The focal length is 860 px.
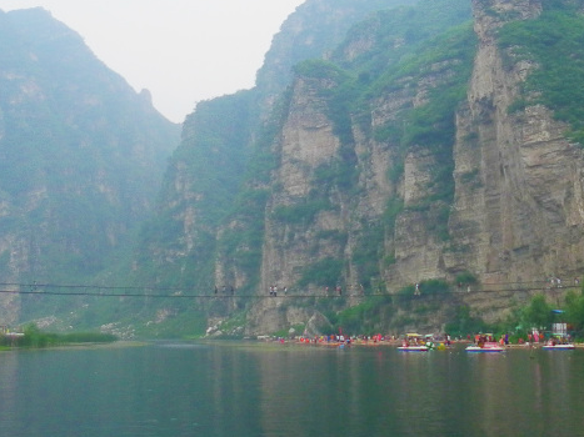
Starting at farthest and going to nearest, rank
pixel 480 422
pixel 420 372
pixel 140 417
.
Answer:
pixel 420 372 → pixel 140 417 → pixel 480 422

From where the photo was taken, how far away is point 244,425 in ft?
95.4

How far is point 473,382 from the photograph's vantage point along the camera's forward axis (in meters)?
45.7

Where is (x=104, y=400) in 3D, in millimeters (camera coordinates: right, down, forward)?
(-8606, 8263, 40386)

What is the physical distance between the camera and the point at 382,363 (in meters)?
73.4

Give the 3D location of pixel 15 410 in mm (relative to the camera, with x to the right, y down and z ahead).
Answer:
(-10992, 7561, 35041)

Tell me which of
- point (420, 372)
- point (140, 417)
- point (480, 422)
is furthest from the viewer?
point (420, 372)

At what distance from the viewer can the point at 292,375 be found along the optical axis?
58.5 m

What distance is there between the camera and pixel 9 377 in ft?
191

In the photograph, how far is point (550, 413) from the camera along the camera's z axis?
28867 mm

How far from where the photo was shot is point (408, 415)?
99.7 feet

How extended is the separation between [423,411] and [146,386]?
22479mm

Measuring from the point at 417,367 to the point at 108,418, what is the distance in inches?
1464

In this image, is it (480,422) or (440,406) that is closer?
(480,422)

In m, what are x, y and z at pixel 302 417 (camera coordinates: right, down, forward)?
(0.34, 6.88, 30.74)

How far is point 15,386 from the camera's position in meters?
49.2

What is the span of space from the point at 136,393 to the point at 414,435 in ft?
73.5

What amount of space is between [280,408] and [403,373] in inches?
935

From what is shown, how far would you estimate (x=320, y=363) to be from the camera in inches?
2995

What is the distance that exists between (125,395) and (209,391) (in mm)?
4375

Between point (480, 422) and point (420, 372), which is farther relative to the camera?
point (420, 372)

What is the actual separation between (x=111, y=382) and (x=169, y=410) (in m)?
19.4
